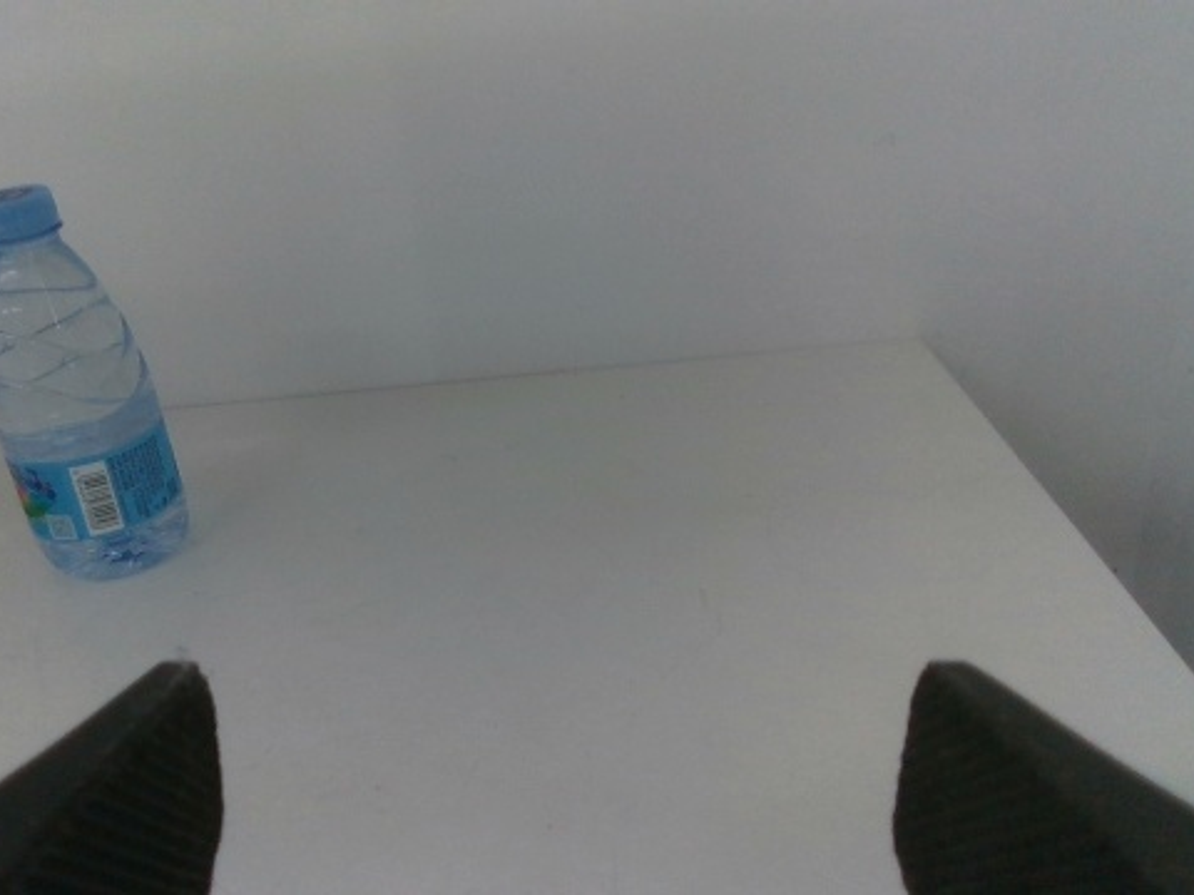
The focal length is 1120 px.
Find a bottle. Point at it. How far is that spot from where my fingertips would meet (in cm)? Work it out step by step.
Where the fingertips would meet: at (562, 746), depth ≈ 11.9 cm
Bottle: at (70, 396), depth ≈ 46.1 cm
Ahead = object depth − fingertip depth = 46.1 − 11.9 = 34.2 cm
Right of the fingertips ≈ -18.2 cm
Down from the fingertips ≈ -5.2 cm
Distance = √(ahead² + right² + down²) = √(34.2² + (-18.2)² + (-5.2)²) = 39.1 cm
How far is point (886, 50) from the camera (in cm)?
56.8
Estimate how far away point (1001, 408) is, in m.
0.662
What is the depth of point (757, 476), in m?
0.528
